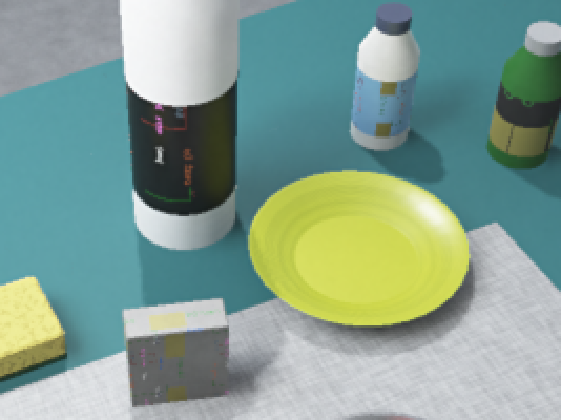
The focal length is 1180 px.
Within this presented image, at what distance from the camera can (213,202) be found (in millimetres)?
977

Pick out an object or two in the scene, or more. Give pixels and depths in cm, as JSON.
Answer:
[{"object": "plate", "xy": [358, 248], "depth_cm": 100.2}]

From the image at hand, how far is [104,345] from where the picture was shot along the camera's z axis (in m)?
0.922

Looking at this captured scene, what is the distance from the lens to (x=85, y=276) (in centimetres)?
97.6

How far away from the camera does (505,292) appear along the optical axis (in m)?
0.978

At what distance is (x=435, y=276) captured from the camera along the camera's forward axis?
97.2cm

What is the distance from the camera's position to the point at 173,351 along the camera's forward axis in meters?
0.840

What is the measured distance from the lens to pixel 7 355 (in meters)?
0.874
